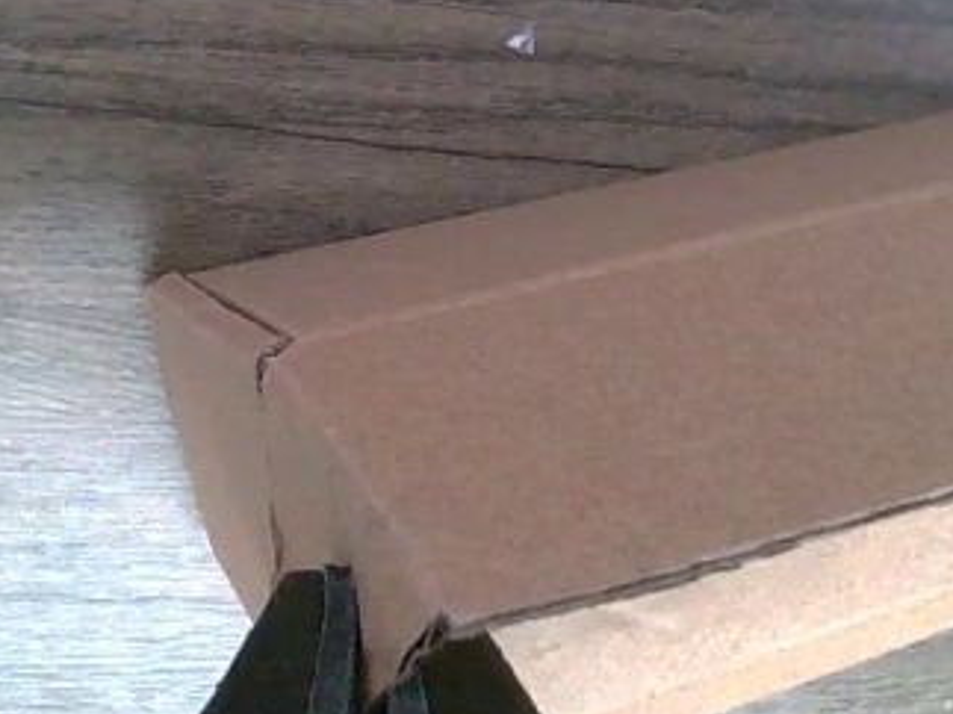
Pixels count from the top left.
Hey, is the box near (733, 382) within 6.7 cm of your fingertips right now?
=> Yes.
